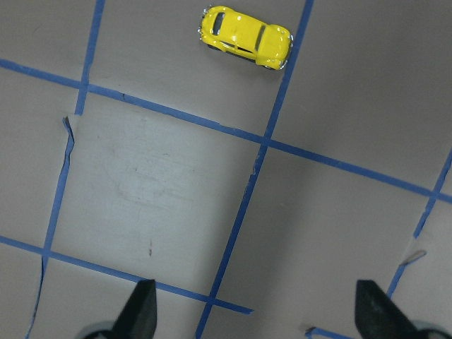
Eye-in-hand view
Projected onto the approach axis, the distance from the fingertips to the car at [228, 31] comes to 24 centimeters.
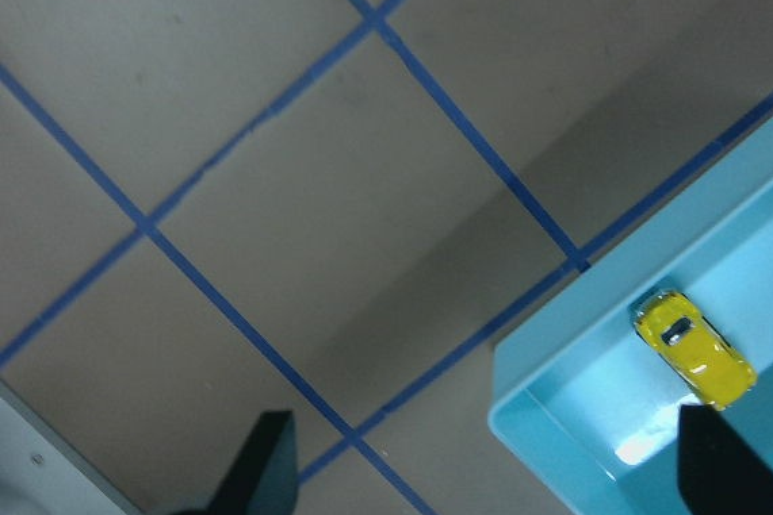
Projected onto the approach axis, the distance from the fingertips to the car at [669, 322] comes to 31 centimeters.
